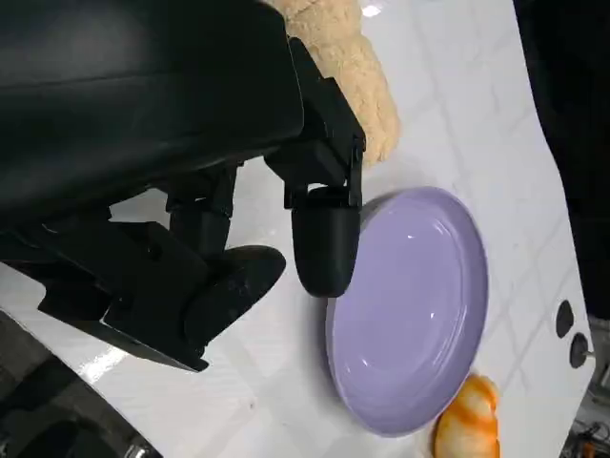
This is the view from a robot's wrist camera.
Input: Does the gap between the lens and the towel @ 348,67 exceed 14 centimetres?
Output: Yep
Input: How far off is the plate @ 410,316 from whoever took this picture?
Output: 33.0 centimetres
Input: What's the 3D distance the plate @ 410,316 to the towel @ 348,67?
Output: 22.1 centimetres
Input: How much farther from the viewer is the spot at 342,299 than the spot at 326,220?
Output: 14.9 centimetres
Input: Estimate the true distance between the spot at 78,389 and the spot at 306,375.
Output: 76.1 centimetres
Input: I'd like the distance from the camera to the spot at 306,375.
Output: 26.7 centimetres
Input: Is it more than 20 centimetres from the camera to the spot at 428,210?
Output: Yep
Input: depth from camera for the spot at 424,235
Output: 33.2 centimetres
